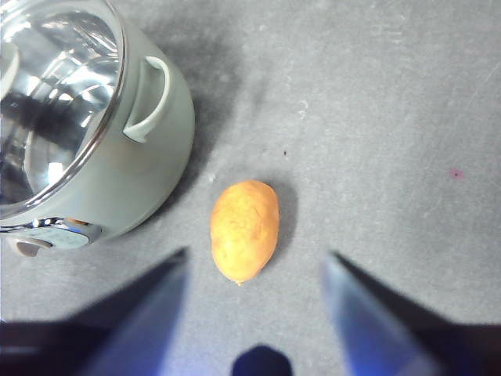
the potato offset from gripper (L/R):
left: 1cm
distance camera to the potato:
30cm
